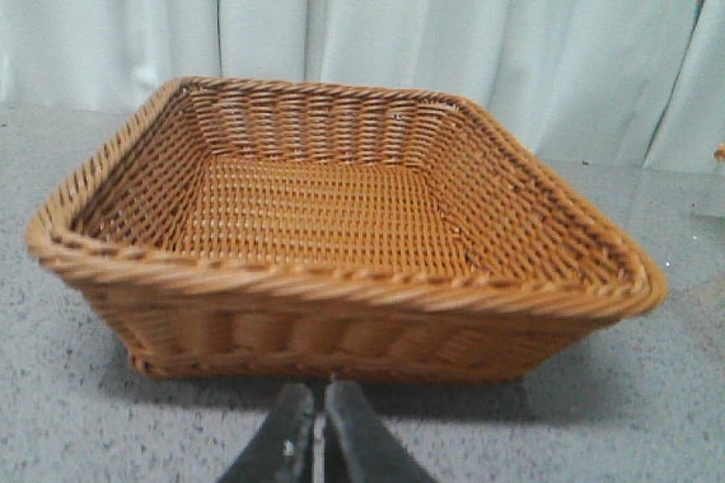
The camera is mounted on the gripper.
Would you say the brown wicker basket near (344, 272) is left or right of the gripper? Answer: right
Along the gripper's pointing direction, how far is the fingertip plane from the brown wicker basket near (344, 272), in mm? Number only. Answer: 106
